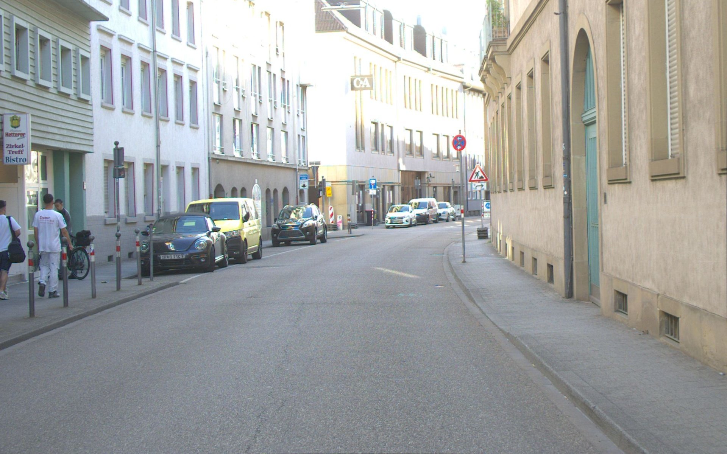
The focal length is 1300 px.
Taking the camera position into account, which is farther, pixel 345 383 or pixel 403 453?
pixel 345 383

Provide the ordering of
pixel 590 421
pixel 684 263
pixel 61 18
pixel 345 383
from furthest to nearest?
1. pixel 61 18
2. pixel 684 263
3. pixel 345 383
4. pixel 590 421

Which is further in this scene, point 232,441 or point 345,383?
point 345,383

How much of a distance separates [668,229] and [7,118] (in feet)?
51.7

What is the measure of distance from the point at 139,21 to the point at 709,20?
2934 centimetres

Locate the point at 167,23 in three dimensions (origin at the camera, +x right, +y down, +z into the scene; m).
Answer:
(-6.39, -6.53, 42.77)

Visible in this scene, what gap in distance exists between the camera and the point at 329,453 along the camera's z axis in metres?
8.00

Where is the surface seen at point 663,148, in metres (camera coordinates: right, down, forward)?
(3.07, -0.74, 13.14)

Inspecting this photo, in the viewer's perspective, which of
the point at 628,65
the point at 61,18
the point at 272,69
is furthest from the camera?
the point at 272,69

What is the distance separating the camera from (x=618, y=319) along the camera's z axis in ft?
53.5

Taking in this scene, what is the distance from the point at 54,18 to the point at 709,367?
69.4 ft

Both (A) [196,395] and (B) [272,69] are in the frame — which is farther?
(B) [272,69]

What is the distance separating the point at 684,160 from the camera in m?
12.4

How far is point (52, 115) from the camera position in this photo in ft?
93.6

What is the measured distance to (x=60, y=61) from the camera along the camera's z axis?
29.1 metres

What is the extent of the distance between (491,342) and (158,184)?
1088 inches

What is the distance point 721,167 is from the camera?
10684mm

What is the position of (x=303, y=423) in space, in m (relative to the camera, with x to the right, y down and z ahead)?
(-0.41, 1.42, 9.23)

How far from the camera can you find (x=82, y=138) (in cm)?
3107

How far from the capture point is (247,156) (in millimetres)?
53028

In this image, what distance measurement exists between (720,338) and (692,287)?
3.86ft

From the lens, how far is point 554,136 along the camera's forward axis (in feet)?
74.4

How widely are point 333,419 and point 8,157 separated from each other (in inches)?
696
